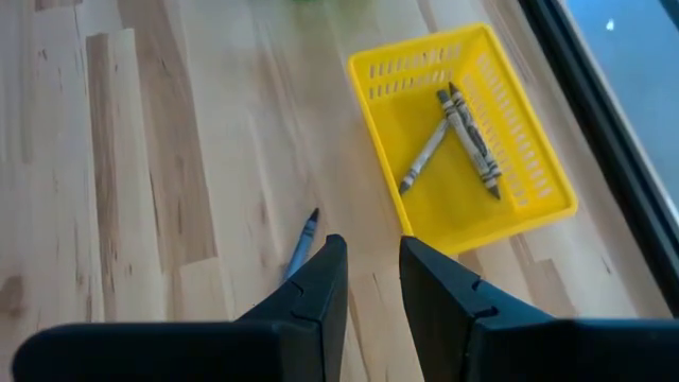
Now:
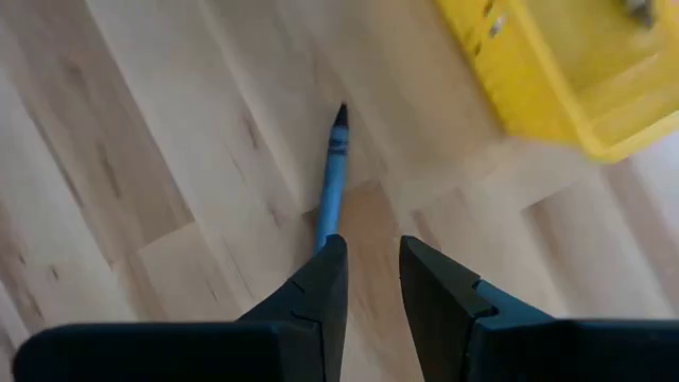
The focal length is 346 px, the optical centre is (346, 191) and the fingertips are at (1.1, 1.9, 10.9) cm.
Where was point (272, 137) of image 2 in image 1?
[274, 218]
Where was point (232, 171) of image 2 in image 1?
[246, 232]
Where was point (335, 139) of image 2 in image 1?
[307, 227]
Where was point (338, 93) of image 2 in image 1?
[316, 202]
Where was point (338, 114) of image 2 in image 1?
[313, 213]
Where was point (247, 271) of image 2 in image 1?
[238, 294]
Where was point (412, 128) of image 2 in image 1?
[353, 230]
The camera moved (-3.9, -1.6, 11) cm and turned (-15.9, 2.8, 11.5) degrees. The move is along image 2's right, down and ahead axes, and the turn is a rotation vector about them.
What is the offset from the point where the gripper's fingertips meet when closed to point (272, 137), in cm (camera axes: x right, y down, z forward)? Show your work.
Match in image 1: (274, 218)
Lens distortion: small
Without the rotation = (274, 218) rotated by (15.9, -2.8, -11.5) degrees = (252, 137)
Disparity in x = 252 - 272 = -20 px
Pixels from centre = 252 - 346 = -94 px
Depth = (focal length × move right - pixels from centre × move ahead) / disparity = (346 × (-3.9) - (-94) × 11) / (-20) = (-1349.4 - (-1034)) / (-20) = -315.4 / (-20) = 15.8 cm
Right of the camera = (x - centre x) × depth / focal length = (272 - 346) × 15.8 / 346 = -3.4 cm
Down from the camera = (y - centre y) × depth / focal length = (137 - 191) × 15.8 / 346 = -2.5 cm
Offset = (right, down, depth) - fingertips = (-3.4, -2.5, 15.8) - (1.1, 1.9, 10.9) = (-4.5, -4.4, 4.9) cm
Is that point where the fingertips would close? no
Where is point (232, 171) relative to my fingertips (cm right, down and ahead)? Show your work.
Match in image 1: (246, 232)
Lens distortion: small, but the shift is too small to rely on once the turn is undone
Depth by eye ≈ 15.5 cm
Right of the camera = (x - centre x) × depth / focal length = (232 - 346) × 15.5 / 346 = -5.1 cm
Down from the camera = (y - centre y) × depth / focal length = (171 - 191) × 15.5 / 346 = -0.9 cm
Offset = (right, down, depth) - fingertips = (-5.1, -0.9, 15.5) - (1.1, 1.9, 10.9) = (-6.2, -2.8, 4.6) cm
Is that point where the fingertips would close? no
